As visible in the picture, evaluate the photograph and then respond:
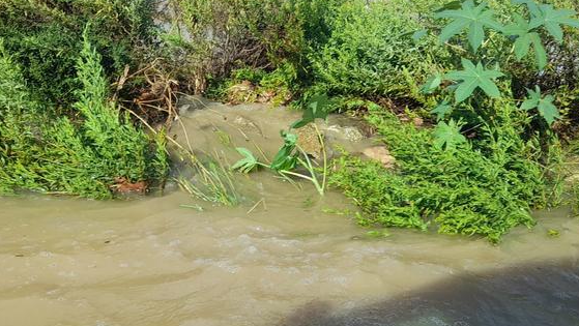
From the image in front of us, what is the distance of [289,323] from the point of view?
2.67 meters

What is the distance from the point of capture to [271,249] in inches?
130

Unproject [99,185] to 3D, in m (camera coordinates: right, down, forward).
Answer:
(-1.33, 0.16, 3.82)

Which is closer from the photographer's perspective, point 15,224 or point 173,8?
point 15,224

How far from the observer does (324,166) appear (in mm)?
4123

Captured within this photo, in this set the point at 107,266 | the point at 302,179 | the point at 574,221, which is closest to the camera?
the point at 107,266

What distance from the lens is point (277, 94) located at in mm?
5431

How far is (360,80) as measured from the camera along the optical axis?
5024 mm

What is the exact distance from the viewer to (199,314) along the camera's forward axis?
2.71 metres

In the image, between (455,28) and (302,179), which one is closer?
(455,28)

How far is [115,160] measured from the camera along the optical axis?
151 inches

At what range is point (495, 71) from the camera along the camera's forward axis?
366 centimetres

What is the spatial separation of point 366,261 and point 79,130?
2353mm

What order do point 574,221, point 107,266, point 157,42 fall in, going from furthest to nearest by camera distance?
point 157,42 > point 574,221 > point 107,266

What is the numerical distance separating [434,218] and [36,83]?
3272mm

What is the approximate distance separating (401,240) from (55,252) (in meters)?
2.06

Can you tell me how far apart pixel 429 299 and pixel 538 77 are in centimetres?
240

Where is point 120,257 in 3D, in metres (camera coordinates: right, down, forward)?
(-0.98, 0.55, 3.18)

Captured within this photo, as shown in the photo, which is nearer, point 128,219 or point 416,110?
point 128,219

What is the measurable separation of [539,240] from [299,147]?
1782mm

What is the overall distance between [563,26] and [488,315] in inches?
104

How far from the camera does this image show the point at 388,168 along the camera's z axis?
4.25 metres

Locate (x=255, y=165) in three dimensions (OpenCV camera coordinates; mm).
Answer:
(-274, 15, 4374)
